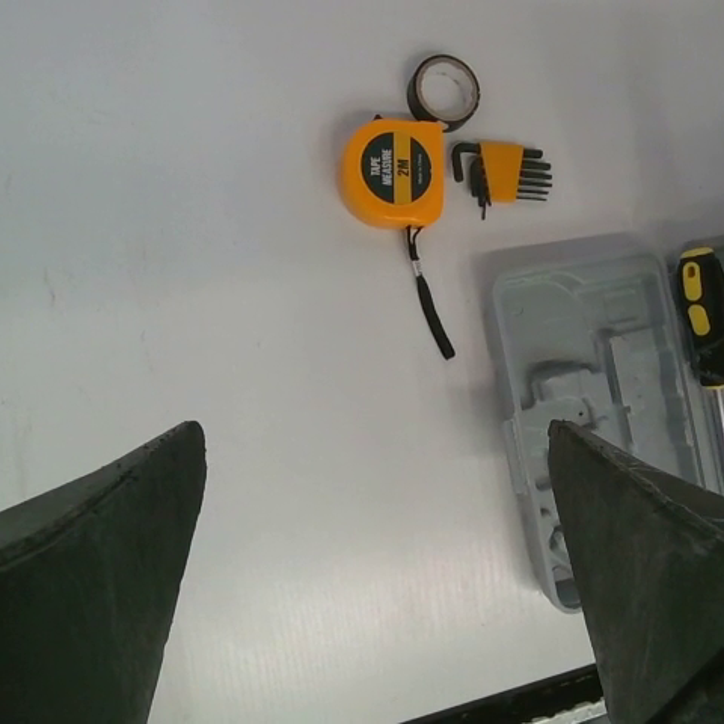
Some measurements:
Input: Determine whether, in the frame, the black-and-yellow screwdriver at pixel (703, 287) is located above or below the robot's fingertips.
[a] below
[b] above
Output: [b] above
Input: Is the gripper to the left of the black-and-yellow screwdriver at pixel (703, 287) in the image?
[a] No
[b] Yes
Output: [b] Yes
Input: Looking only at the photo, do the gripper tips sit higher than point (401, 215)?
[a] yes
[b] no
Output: [b] no
